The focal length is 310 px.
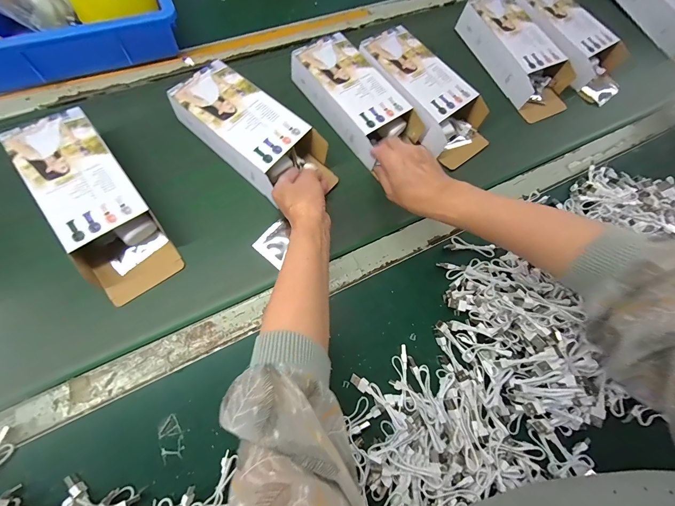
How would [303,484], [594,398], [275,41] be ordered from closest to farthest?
1. [303,484]
2. [594,398]
3. [275,41]

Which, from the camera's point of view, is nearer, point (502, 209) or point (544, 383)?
point (502, 209)

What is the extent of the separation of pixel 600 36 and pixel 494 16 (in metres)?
0.201

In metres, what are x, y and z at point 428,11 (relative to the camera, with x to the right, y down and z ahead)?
(0.186, -0.496, 0.634)

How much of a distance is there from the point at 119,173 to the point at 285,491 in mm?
399

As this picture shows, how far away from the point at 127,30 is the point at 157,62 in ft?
0.178

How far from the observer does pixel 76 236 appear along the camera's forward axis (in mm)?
359

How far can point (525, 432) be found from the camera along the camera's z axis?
37.8 cm

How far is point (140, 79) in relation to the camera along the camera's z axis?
1.640 ft

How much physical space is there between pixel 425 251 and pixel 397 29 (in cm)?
38.6

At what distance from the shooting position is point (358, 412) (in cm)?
36.4

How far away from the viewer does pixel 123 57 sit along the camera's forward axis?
1.597ft

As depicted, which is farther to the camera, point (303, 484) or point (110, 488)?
point (110, 488)

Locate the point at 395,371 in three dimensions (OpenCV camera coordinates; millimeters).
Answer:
(72, 147, 383)

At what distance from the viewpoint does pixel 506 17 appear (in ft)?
1.861

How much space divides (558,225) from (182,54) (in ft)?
1.995

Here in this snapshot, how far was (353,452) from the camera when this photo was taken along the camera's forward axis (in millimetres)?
339

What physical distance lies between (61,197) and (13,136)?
11.5cm

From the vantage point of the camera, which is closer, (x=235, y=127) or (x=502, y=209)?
(x=502, y=209)

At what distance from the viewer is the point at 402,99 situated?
0.481 m

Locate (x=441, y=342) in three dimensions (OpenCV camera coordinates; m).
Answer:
(0.135, 0.116, 0.400)

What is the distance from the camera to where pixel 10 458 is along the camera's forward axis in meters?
0.313

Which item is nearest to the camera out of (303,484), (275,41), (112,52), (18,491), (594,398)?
(303,484)
